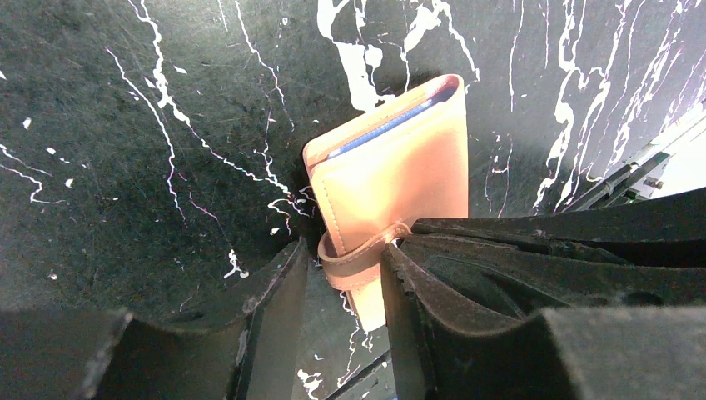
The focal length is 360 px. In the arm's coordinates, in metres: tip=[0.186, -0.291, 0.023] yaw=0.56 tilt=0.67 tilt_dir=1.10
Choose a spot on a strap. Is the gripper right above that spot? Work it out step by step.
Strap: at (351, 270)
Where the gripper would land: (340, 246)
Error right in the image ≈ -0.001 m
Error up in the image ≈ -0.007 m
Image right, in the arm's axes = (cos(yaw), sin(yaw)) = (cos(0.56), sin(0.56)) = (0.847, 0.531)
Image up, in the arm's axes = (-sin(yaw), cos(yaw)) = (-0.531, 0.847)
Move = error right × image right + error up × image up = -0.001 × (0.847, 0.531) + (-0.007) × (-0.531, 0.847) = (0.003, -0.006) m
New position = tip + move = (0.186, -0.291) + (0.003, -0.006) = (0.189, -0.297) m
Length of the move = √(0.003² + (-0.006)²) = 0.007 m
Lined up (within 0.02 m)? 0.007 < 0.02, so yes
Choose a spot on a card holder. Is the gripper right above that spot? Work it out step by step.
Card holder: at (393, 182)
Where the gripper would land: (340, 246)
Error right in the image ≈ 0.019 m
Error up in the image ≈ 0.028 m
Image right, in the arm's axes = (cos(yaw), sin(yaw)) = (cos(0.56), sin(0.56)) = (0.847, 0.531)
Image up, in the arm's axes = (-sin(yaw), cos(yaw)) = (-0.531, 0.847)
Move = error right × image right + error up × image up = 0.019 × (0.847, 0.531) + 0.028 × (-0.531, 0.847) = (0.001, 0.034) m
New position = tip + move = (0.186, -0.291) + (0.001, 0.034) = (0.187, -0.257) m
Length of the move = √(0.001² + 0.034²) = 0.034 m
Lined up (within 0.02 m)? 0.034 ≥ 0.02, so no
